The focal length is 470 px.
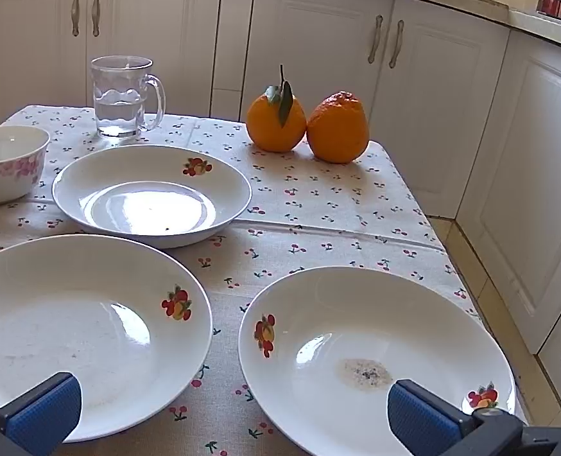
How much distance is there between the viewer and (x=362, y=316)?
0.342 meters

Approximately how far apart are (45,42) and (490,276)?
144.9 centimetres

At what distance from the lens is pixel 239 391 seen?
0.912 feet

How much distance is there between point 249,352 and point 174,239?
0.127m

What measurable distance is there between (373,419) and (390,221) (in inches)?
10.86

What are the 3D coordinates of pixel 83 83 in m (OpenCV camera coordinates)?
(-0.565, -0.434, 1.272)

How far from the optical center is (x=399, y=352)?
32.3 cm

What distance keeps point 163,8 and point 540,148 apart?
3.456 feet

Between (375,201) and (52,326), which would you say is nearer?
(52,326)

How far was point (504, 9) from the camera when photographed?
1.157 meters

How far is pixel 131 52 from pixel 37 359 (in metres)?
1.169

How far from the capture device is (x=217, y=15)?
3.951 ft

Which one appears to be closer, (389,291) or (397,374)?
(397,374)

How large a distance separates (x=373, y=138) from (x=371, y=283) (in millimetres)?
1125

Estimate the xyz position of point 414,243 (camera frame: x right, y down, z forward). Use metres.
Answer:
(0.136, 0.014, 0.473)

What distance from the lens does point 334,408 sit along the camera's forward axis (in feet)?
0.900

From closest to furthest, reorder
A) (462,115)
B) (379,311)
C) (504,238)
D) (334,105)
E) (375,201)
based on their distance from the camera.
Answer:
(379,311) < (375,201) < (334,105) < (504,238) < (462,115)

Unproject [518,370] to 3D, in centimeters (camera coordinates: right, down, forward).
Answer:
(61.6, 34.5, 107.4)

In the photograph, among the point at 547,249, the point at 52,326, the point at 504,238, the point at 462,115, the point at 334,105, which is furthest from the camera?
the point at 462,115

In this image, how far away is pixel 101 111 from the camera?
57.1cm

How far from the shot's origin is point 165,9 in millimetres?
1185

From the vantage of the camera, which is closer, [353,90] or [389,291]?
[389,291]

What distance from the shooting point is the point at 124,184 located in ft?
1.530
